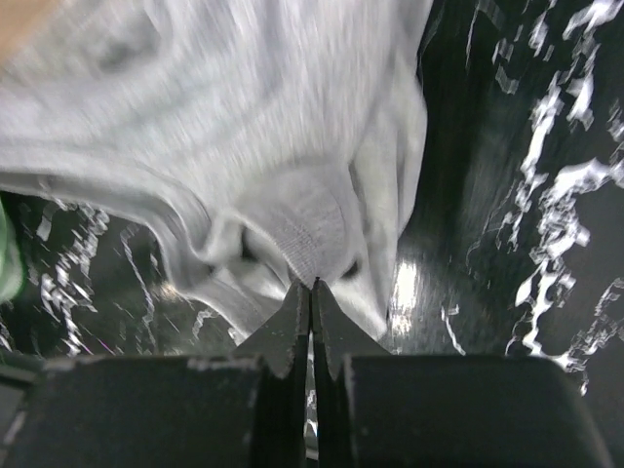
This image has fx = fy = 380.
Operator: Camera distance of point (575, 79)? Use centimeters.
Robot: Roughly 18.7 cm.
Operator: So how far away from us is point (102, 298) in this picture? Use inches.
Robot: Roughly 11.9 in.
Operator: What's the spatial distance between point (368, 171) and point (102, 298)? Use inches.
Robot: Roughly 9.4 in.
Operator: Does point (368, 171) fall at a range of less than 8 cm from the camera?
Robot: No.
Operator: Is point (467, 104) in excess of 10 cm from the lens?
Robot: Yes.
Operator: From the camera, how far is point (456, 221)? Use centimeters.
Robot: Roughly 21.9 cm.
